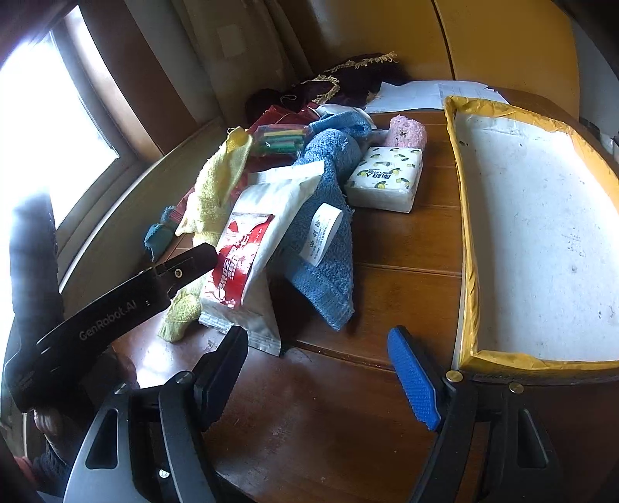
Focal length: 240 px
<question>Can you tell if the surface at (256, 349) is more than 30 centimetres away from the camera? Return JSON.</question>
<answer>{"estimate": false}</answer>
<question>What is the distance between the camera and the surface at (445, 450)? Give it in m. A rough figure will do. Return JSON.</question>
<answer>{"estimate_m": 0.04}</answer>
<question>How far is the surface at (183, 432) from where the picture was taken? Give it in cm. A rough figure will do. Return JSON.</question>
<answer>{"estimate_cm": 4}</answer>
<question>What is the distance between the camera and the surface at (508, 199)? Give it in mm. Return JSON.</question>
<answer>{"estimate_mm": 144}</answer>
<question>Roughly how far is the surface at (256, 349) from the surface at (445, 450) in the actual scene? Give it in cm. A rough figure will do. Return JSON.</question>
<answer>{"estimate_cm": 13}</answer>
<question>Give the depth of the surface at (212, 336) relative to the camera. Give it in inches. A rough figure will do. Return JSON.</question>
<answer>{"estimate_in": 7}</answer>
